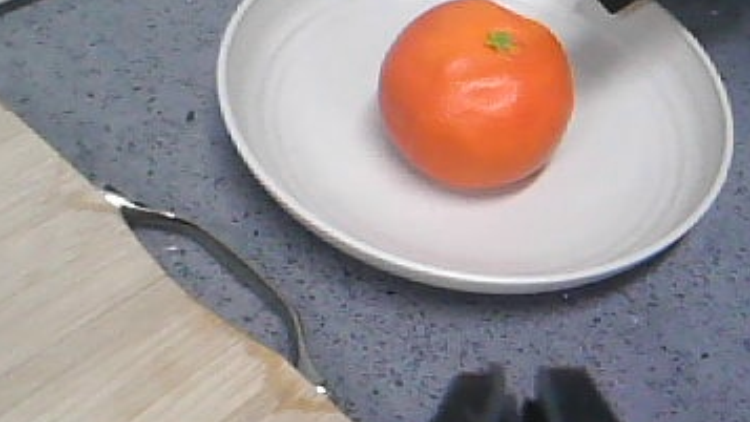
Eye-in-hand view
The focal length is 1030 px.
Query: If told to leave out the narrower object, which of the orange near [477, 76] or the plate near [635, 173] would you keep?
Result: the plate
Query: Compared with the orange near [477, 76], is the plate near [635, 173] the object that calls for a narrower grip from the robot hand?
Result: no
Query: Laying a cloth over one half of the frame, right or left, which half leaves the part of the plate near [635, 173] uncovered?
Result: left
Query: To push the plate near [635, 173] out of the shot without it ever being centred, should the camera turn left or right?
Result: left
